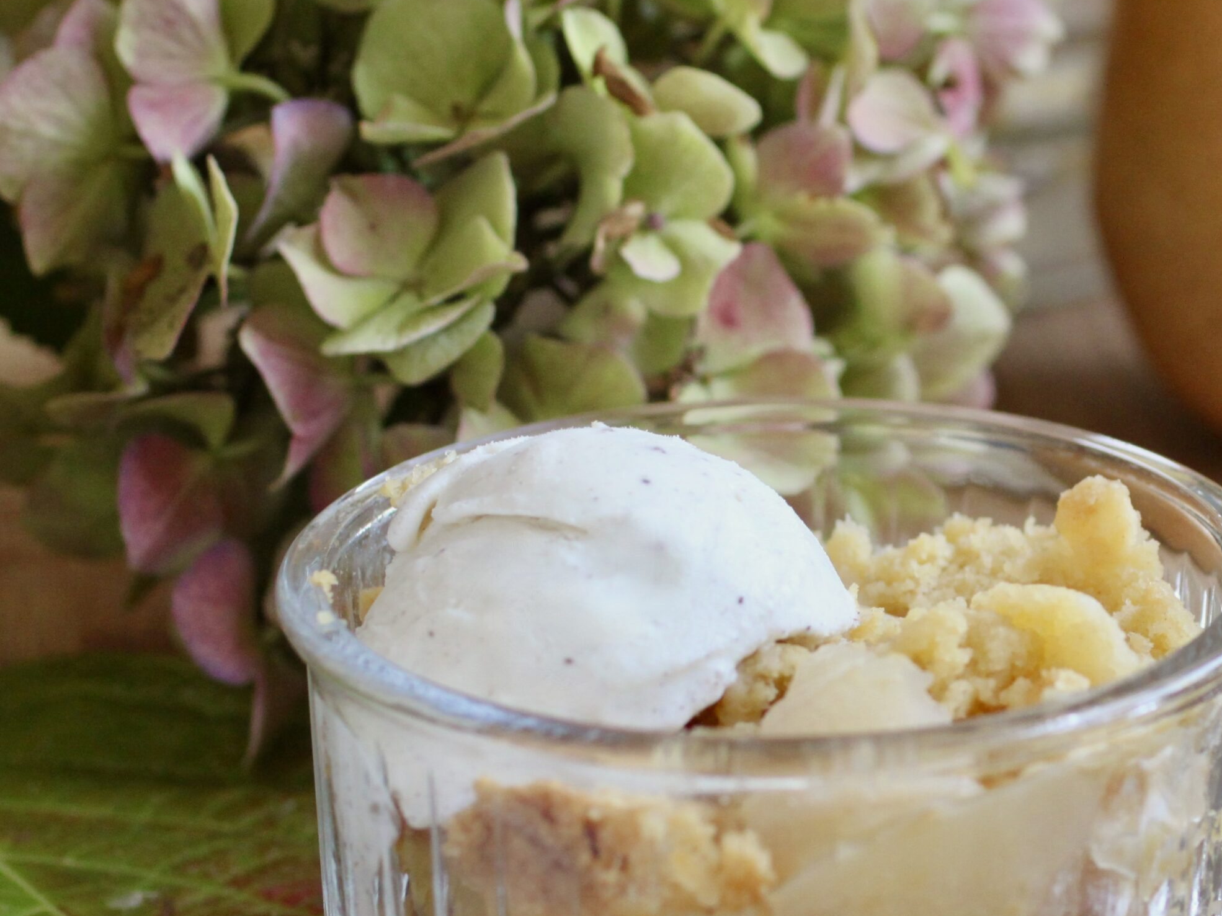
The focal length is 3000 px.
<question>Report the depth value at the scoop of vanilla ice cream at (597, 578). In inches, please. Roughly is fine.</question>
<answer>~12 in</answer>
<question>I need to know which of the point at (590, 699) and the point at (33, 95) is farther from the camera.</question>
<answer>The point at (33, 95)</answer>
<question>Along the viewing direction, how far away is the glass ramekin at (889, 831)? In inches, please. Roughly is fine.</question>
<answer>~11 in</answer>
